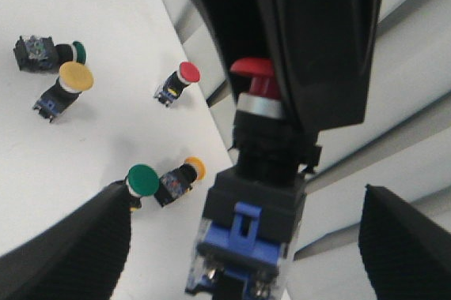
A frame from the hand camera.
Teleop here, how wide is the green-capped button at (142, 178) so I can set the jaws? 3.7 cm
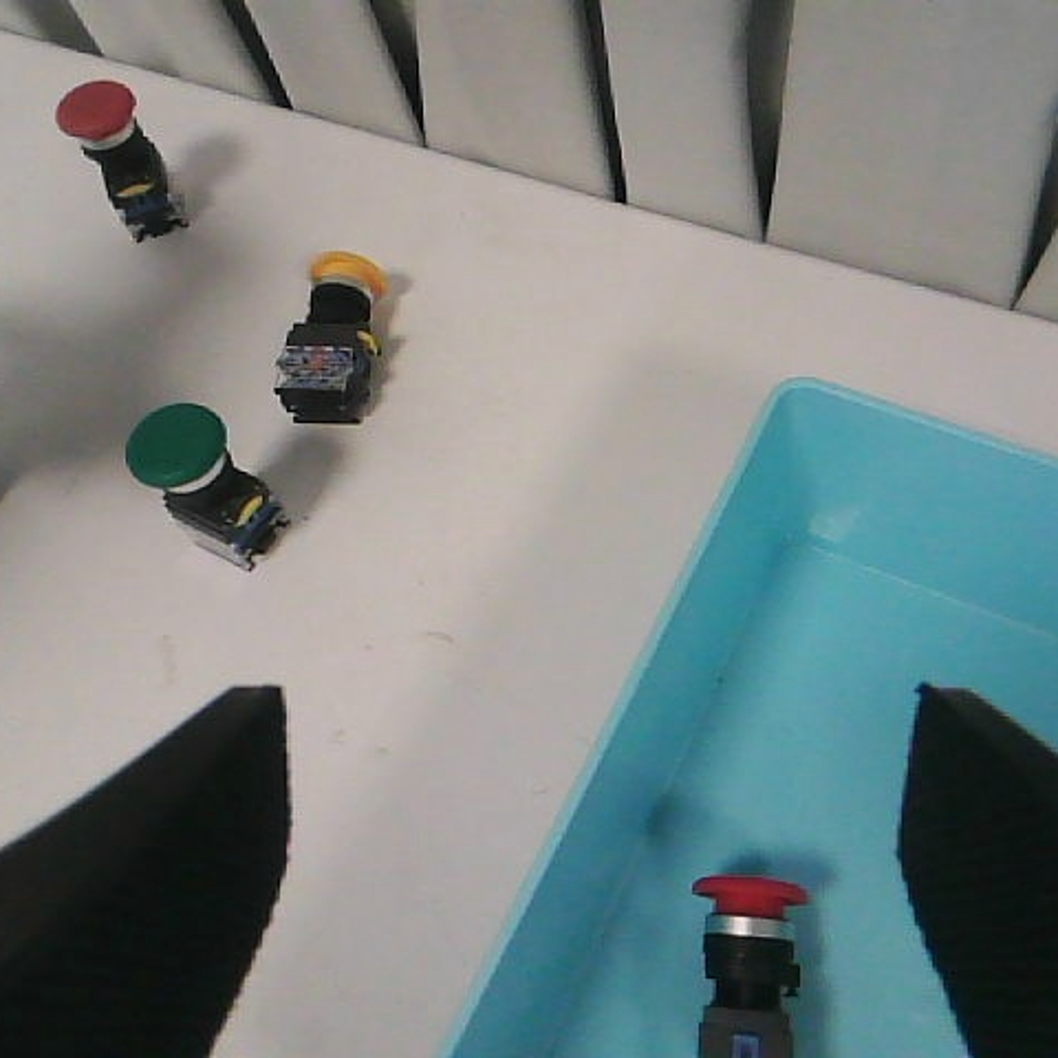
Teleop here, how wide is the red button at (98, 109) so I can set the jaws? 3.9 cm
